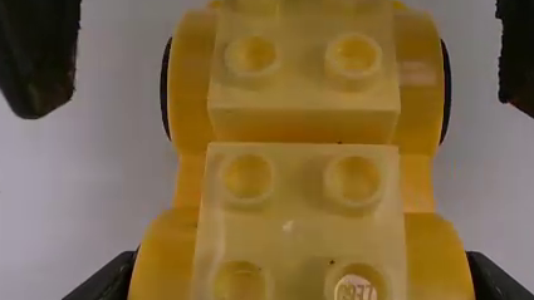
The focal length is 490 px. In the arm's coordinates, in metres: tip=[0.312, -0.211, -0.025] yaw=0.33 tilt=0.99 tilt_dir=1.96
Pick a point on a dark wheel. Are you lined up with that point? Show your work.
Dark wheel: pixel (163, 74)
Going straight down, the gripper lands at: (295, 281)
Error right in the picture ≈ -0.025 m
Error up in the picture ≈ 0.038 m
Picture right, in the arm's axes = (cos(yaw), sin(yaw)) = (cos(0.33), sin(0.33)) = (0.946, 0.324)
Picture up, in the arm's axes = (-sin(yaw), cos(yaw)) = (-0.324, 0.946)
Move = error right × picture right + error up × picture up = -0.025 × (0.946, 0.324) + 0.038 × (-0.324, 0.946) = (-0.036, 0.028) m
Goal = tip + move = (0.312, -0.211) + (-0.036, 0.028) = (0.276, -0.183) m
Distance to move = √((-0.036)² + 0.028²) = 0.046 m
Lined up (within 0.02 m)? 0.046 ≥ 0.02, so no
